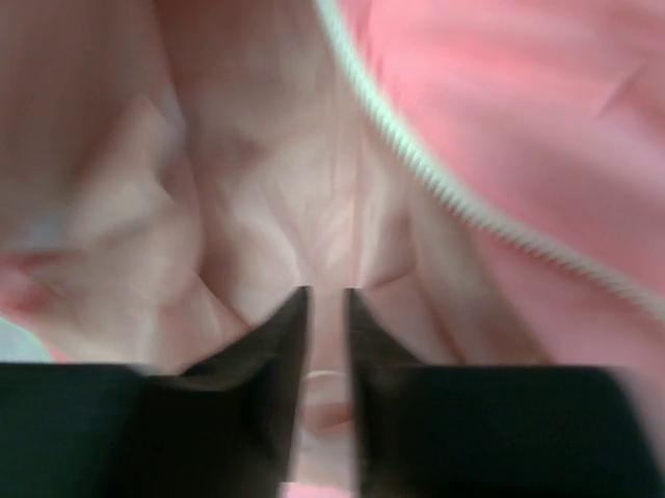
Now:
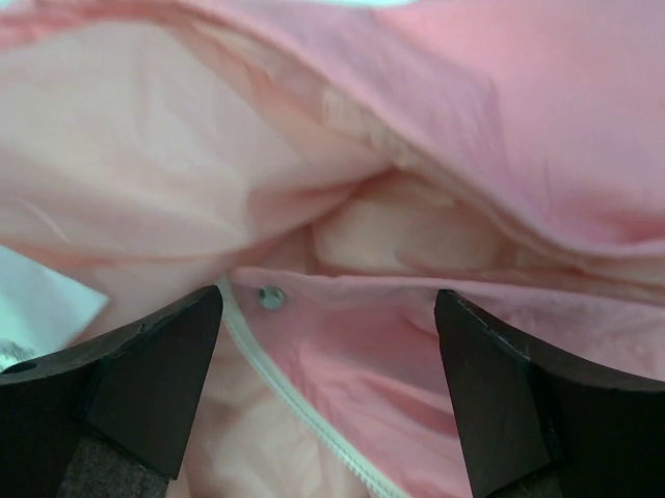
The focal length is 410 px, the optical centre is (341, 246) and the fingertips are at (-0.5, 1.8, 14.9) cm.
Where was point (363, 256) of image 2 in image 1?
out of view
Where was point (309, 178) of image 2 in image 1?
out of view
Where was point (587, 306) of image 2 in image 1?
out of view
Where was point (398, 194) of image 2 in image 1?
out of view
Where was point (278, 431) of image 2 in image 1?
[311, 180]
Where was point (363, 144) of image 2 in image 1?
out of view
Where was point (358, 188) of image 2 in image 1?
out of view
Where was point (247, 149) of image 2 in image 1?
out of view
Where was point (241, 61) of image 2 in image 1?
out of view
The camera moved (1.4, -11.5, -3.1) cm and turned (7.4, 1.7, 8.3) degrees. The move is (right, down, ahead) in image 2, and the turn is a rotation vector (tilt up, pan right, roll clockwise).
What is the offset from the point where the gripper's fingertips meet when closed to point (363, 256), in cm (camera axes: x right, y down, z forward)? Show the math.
In image 1: out of view, so can't triangulate
Estimated depth ≈ 18.9 cm
Right of the camera = (x - centre x) * depth / focal length = (363 - 341) * 18.9 / 410 = 1.0 cm
Down from the camera = (y - centre y) * depth / focal length = (256 - 246) * 18.9 / 410 = 0.5 cm
Offset = (right, down, depth) - fingertips = (1.0, 0.5, 18.9) - (-0.5, 1.8, 14.9) = (1.5, -1.3, 4.0) cm
Would the fingertips close on that exact spot? no
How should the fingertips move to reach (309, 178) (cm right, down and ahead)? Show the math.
In image 1: out of view, so can't triangulate
Estimated depth ≈ 15.9 cm
Right of the camera = (x - centre x) * depth / focal length = (309 - 341) * 15.9 / 410 = -1.2 cm
Down from the camera = (y - centre y) * depth / focal length = (178 - 246) * 15.9 / 410 = -2.6 cm
Offset = (right, down, depth) - fingertips = (-1.2, -2.6, 15.9) - (-0.5, 1.8, 14.9) = (-0.7, -4.4, 1.0) cm
Would the fingertips close on that exact spot? no
